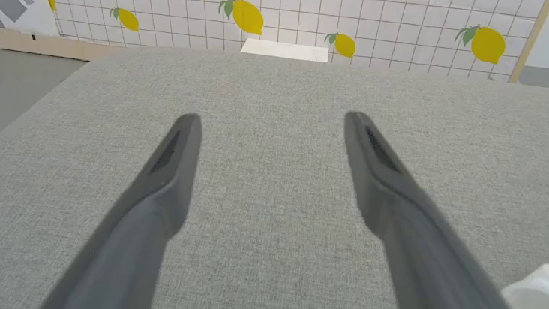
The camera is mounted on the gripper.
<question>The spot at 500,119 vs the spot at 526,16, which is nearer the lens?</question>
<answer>spot at 500,119</answer>
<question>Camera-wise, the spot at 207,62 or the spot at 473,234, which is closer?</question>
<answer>spot at 473,234</answer>
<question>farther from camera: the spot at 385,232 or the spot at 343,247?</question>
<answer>spot at 343,247</answer>
